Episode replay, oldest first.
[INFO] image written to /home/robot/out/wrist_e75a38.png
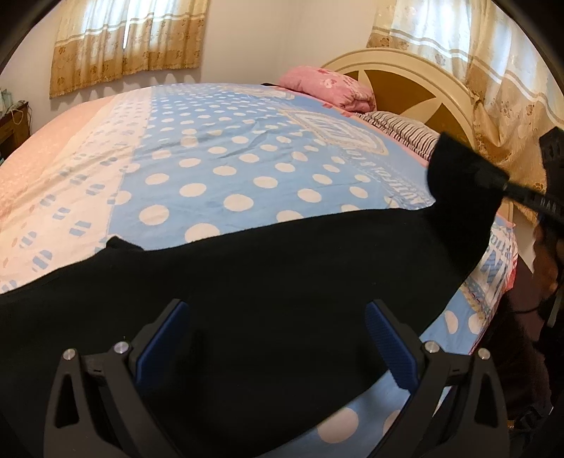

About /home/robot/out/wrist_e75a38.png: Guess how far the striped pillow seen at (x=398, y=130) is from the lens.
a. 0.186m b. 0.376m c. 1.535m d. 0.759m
d. 0.759m
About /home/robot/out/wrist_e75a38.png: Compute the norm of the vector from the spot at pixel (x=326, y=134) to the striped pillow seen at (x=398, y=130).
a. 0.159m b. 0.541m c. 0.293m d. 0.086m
b. 0.541m
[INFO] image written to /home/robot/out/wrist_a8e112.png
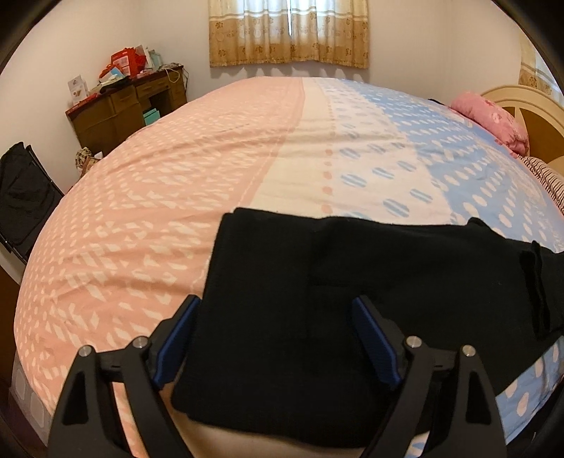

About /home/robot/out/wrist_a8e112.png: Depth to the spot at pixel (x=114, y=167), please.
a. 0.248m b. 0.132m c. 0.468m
a. 0.248m
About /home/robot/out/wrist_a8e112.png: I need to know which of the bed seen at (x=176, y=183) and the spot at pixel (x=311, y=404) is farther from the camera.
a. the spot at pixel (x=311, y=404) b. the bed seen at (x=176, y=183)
b. the bed seen at (x=176, y=183)
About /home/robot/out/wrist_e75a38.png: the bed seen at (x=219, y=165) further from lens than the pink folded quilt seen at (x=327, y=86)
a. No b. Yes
a. No
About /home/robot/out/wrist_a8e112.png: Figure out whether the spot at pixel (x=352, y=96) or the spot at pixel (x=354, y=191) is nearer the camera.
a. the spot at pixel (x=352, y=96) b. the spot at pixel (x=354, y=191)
b. the spot at pixel (x=354, y=191)
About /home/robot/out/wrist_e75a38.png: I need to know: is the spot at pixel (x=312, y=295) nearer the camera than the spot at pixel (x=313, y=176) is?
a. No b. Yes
b. Yes
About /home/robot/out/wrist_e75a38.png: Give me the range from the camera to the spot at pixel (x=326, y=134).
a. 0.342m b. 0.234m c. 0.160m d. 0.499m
d. 0.499m
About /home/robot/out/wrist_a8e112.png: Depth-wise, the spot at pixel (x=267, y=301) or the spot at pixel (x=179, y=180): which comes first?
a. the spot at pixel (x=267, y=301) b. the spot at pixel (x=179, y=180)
a. the spot at pixel (x=267, y=301)
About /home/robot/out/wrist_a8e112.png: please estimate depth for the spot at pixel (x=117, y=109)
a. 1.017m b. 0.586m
a. 1.017m
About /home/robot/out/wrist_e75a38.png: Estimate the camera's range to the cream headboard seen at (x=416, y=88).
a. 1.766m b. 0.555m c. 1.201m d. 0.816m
d. 0.816m
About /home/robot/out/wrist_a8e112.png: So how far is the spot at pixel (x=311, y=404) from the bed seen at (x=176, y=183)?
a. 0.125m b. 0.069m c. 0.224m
c. 0.224m
